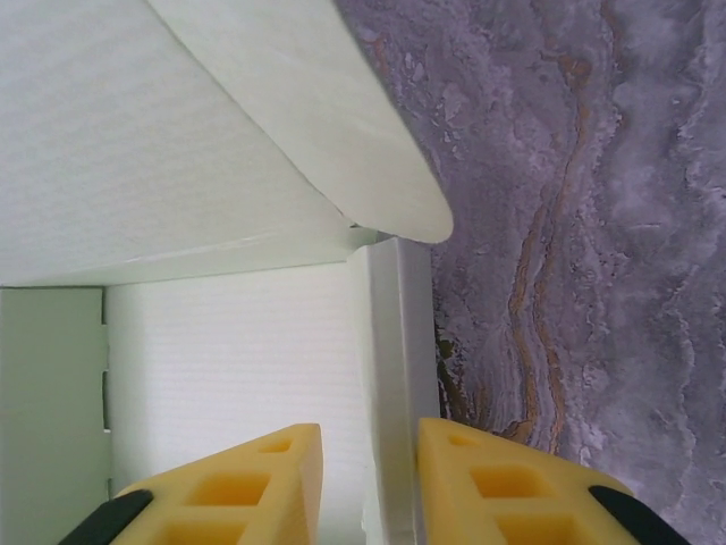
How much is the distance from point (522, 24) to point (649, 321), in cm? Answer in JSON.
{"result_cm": 9}

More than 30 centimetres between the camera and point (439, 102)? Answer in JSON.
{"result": false}

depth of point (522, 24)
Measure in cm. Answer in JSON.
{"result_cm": 13}

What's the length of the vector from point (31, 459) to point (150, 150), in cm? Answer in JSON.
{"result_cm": 15}

